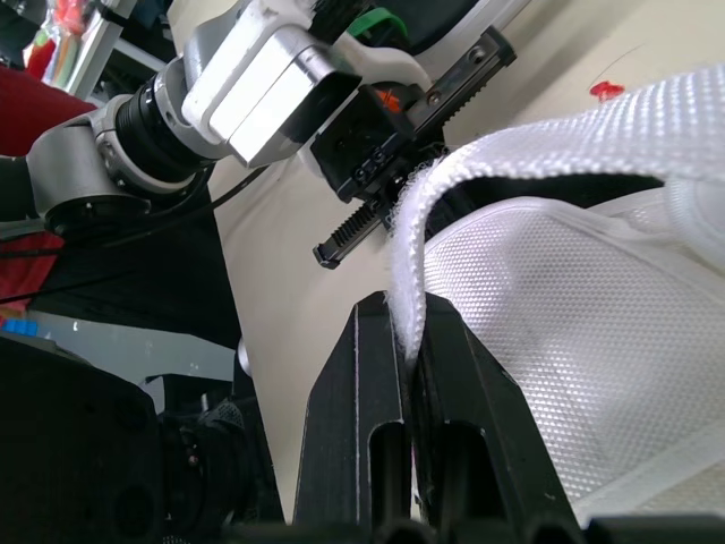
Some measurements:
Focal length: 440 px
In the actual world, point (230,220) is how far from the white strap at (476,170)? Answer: 12.6 inches
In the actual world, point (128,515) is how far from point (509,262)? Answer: 10.7 inches
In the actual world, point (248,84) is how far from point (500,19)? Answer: 5.6 inches
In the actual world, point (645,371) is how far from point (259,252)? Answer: 10.4 inches
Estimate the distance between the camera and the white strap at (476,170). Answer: 2.8 inches
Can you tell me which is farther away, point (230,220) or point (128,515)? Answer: point (230,220)
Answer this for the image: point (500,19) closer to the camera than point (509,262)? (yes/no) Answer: no
